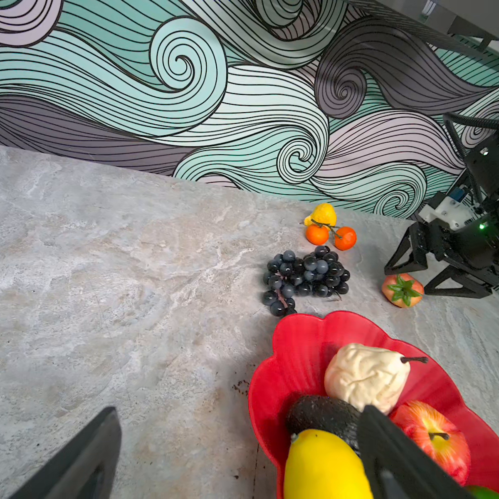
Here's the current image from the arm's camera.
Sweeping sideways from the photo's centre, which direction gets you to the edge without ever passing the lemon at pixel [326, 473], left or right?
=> left
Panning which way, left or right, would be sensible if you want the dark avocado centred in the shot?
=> right
